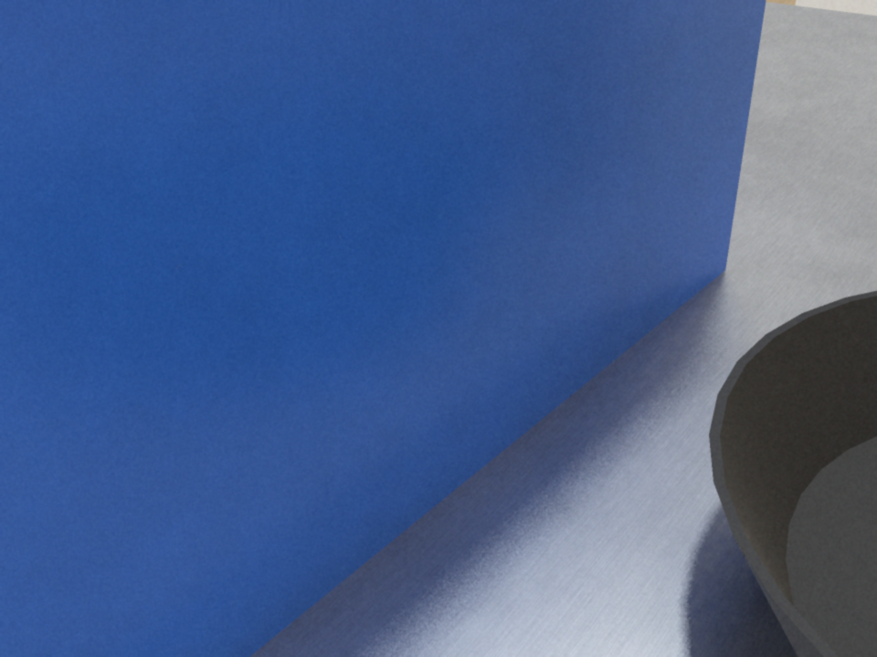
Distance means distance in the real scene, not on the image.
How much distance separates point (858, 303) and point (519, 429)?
12.4 centimetres

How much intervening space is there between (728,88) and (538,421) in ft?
0.512

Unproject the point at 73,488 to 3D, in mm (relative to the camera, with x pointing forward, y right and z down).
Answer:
(207, -75, 33)

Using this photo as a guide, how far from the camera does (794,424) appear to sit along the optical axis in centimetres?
32.5

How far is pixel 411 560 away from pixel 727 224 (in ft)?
0.754

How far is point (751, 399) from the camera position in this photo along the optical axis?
30.9cm

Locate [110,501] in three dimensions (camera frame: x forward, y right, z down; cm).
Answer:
(21.6, -7.0, 3.7)

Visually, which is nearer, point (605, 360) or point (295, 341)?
point (295, 341)

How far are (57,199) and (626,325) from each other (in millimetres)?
258

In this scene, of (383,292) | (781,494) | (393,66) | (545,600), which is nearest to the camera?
(393,66)

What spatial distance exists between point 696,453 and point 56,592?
216mm

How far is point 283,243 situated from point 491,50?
0.084 m

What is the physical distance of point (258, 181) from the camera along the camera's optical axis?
0.220 meters

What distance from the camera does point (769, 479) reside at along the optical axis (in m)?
0.306

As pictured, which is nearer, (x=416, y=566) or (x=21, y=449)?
(x=21, y=449)

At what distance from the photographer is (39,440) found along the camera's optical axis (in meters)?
0.196

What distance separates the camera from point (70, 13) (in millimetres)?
173

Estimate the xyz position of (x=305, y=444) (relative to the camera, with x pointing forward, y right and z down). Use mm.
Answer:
(262, -35, 30)

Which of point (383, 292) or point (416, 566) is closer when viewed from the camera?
point (383, 292)

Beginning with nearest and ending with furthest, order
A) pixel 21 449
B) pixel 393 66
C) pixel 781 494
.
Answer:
pixel 21 449 < pixel 393 66 < pixel 781 494

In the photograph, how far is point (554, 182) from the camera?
0.318 metres

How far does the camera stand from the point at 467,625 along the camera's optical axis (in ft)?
0.921

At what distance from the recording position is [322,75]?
0.224m
